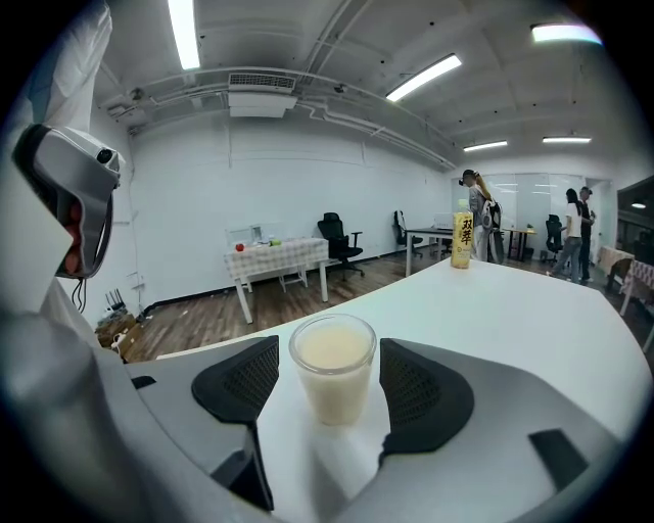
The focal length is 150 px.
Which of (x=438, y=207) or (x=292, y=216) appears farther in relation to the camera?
(x=438, y=207)

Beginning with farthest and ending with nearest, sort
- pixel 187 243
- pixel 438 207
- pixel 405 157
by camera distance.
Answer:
pixel 438 207 > pixel 405 157 > pixel 187 243

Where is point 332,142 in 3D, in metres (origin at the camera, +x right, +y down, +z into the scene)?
(0.076, -2.310, 2.493)

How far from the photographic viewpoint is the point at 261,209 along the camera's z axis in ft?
7.351

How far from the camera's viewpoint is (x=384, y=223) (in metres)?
3.425

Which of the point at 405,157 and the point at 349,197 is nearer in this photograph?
the point at 349,197

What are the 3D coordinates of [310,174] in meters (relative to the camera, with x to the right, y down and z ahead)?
(-0.321, -1.562, 2.455)

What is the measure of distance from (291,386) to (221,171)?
109.47 inches

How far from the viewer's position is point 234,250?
1.362 meters

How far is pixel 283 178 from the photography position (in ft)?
7.487

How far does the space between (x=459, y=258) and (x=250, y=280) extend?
8.667ft

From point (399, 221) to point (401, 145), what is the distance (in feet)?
6.006

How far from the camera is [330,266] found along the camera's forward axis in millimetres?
3040

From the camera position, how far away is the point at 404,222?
362.4 centimetres

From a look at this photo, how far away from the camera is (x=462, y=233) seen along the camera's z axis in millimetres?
360

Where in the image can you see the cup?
(334, 367)

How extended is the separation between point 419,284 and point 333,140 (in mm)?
3240

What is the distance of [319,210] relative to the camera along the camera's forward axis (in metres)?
2.671
